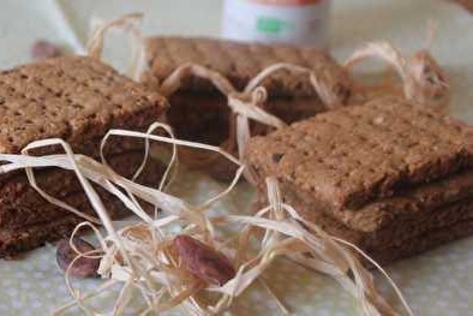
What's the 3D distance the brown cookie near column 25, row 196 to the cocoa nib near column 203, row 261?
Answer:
59 millimeters.
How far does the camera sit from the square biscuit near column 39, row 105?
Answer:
414 millimeters.
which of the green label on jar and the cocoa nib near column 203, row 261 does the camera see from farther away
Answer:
The green label on jar.
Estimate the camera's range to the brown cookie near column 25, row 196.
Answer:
402 millimeters.
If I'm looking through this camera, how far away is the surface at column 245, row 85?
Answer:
470 millimeters.
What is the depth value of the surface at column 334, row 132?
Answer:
421 millimeters.
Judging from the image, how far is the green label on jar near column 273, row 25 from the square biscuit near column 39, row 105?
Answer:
144 millimeters.
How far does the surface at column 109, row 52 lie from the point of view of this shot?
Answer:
548 millimeters.
